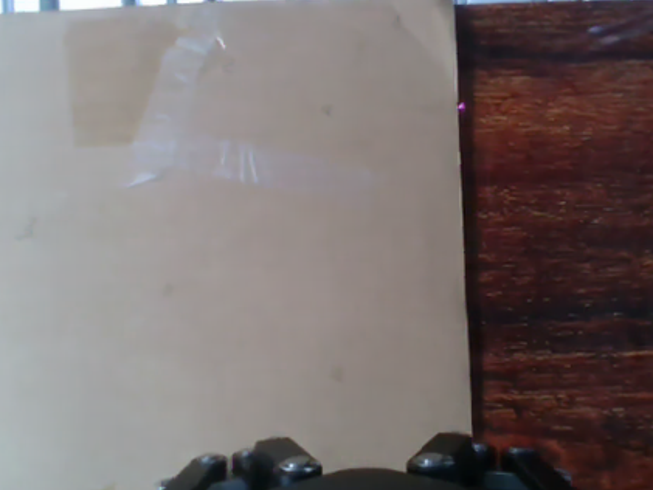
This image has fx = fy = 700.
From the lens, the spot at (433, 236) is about 0.339 m away.
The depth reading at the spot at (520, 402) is 0.347 m.
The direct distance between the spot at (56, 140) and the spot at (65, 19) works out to 0.057 m.
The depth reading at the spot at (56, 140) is 0.346 m.
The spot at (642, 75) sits 0.333 m from the camera.
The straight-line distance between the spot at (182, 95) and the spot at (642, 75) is 0.223 m.
